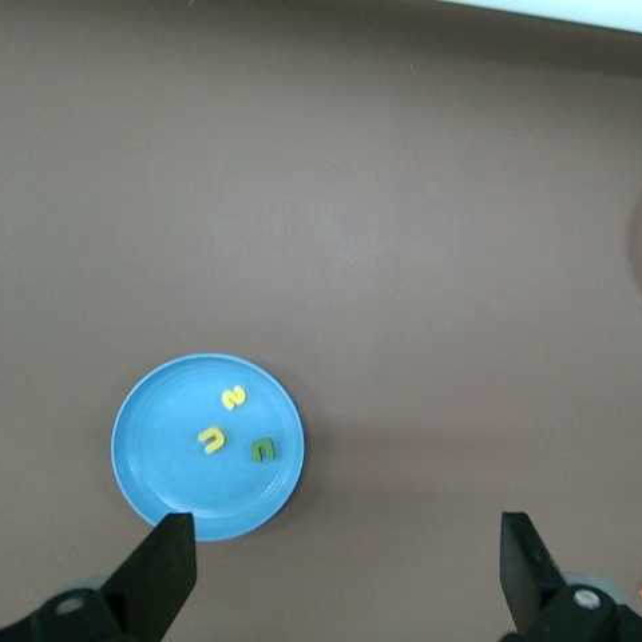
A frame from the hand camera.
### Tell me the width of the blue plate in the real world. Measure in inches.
~7.8 inches

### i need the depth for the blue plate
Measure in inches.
~22.3 inches

